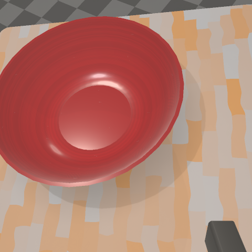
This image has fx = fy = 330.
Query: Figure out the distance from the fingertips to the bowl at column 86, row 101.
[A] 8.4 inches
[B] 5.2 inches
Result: [A] 8.4 inches
